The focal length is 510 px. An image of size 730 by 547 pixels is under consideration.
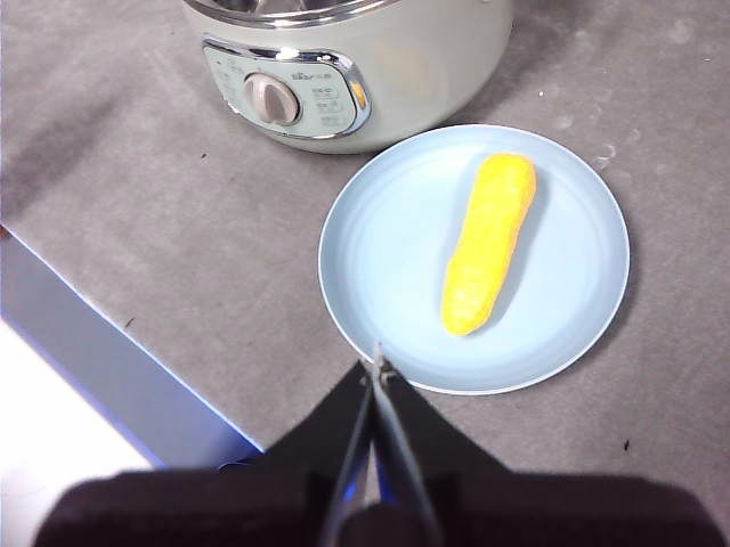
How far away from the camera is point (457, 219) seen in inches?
14.54

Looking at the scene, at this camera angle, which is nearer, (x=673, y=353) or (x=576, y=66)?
(x=673, y=353)

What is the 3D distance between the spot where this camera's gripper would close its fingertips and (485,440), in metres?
0.20

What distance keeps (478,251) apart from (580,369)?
94mm

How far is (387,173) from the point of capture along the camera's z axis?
387mm

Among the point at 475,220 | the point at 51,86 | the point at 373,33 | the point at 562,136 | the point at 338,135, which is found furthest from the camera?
the point at 51,86

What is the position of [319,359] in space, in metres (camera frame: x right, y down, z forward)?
(-0.037, 0.060, 0.349)

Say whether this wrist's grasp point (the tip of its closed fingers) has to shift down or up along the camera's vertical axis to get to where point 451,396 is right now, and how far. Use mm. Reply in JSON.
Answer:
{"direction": "down", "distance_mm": 52}

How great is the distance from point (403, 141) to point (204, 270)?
182mm

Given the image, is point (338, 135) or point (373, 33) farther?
point (338, 135)

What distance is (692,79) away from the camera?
38.8 cm

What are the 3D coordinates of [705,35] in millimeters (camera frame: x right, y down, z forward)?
(260, -186, 403)

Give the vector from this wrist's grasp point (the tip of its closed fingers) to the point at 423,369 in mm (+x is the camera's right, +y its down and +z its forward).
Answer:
(31, 36, 189)

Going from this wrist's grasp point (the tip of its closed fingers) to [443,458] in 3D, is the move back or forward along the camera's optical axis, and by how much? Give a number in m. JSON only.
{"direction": "back", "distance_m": 0.051}

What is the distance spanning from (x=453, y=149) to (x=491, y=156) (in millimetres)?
37

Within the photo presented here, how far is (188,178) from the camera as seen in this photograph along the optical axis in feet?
1.46

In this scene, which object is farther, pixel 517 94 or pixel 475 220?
pixel 517 94

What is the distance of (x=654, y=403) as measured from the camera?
0.975 ft

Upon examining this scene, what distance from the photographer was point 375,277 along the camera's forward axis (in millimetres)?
361

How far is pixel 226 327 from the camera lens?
0.37 meters

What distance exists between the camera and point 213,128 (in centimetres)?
46.6

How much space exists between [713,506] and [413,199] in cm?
25.8

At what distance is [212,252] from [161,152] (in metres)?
0.13

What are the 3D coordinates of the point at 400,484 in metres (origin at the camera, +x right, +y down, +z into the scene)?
(0.005, 0.037, 0.089)

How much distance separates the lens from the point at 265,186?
425 millimetres

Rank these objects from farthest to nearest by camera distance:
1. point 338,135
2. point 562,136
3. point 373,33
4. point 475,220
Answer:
point 562,136 → point 338,135 → point 475,220 → point 373,33

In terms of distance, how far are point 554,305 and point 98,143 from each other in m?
0.43
